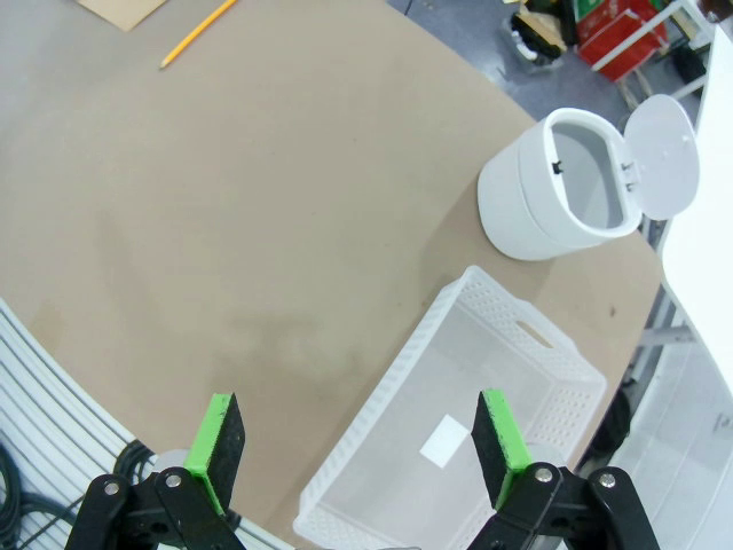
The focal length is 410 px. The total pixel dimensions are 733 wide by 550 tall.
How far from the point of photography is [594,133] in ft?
1.24

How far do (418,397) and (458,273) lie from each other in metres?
0.14

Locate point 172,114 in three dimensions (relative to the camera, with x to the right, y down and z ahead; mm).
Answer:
(-214, -188, 397)

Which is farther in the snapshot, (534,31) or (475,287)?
(534,31)

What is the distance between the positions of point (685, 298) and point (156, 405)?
30.06 inches

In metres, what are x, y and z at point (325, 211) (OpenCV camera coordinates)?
(-0.043, -0.076, 0.425)

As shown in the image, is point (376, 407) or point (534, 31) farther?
point (534, 31)

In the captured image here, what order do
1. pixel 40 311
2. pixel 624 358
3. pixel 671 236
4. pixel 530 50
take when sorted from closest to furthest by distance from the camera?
pixel 40 311 < pixel 624 358 < pixel 671 236 < pixel 530 50

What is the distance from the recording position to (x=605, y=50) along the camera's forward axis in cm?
162.8

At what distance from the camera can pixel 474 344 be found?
1.465 ft

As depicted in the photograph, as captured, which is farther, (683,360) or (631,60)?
(631,60)

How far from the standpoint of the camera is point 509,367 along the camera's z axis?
45.4 cm

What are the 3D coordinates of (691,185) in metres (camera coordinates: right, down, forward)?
(0.277, -0.085, 0.272)

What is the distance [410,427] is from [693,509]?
136.3cm

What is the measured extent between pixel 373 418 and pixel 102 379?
271 mm

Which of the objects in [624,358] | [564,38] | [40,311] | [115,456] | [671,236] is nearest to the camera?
[40,311]

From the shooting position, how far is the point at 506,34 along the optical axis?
5.360ft

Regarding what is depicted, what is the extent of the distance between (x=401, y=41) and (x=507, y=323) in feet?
1.23

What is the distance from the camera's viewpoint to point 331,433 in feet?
1.31

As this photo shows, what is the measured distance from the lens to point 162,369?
1.207ft

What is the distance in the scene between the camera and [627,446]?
1.39 metres

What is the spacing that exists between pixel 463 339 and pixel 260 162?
0.29 meters

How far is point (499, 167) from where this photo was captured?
41.7 cm
